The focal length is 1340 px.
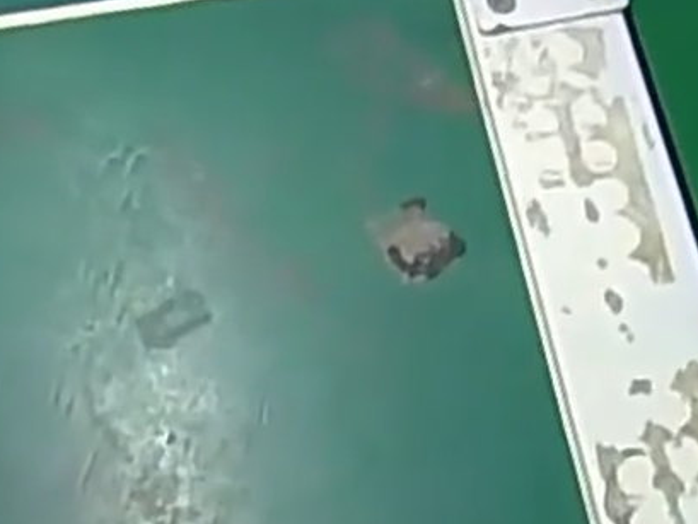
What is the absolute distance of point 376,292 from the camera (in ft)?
1.01

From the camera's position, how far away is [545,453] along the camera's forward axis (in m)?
0.29

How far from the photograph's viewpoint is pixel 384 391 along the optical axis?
0.30 metres

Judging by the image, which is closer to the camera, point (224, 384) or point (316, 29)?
point (224, 384)

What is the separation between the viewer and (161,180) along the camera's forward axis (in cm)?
32.1

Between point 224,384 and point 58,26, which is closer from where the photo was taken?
point 224,384

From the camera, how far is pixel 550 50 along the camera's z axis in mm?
334

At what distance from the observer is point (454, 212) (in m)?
0.32

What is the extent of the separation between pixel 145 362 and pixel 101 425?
0.054 ft

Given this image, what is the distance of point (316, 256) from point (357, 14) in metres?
0.07

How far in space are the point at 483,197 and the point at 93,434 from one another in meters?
0.10

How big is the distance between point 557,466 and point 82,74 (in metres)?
0.15

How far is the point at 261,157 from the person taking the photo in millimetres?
323

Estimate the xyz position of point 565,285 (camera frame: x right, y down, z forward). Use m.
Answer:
(0.050, 0.006, 0.306)

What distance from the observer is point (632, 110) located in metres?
0.33

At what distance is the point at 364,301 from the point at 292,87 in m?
0.06

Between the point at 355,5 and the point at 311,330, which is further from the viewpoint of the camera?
the point at 355,5

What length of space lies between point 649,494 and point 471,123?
100 millimetres

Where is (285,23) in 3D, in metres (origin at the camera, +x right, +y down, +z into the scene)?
(-0.016, -0.060, 0.340)

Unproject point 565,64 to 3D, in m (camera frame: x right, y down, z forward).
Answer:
(0.054, -0.050, 0.332)

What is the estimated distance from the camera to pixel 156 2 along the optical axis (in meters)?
0.34
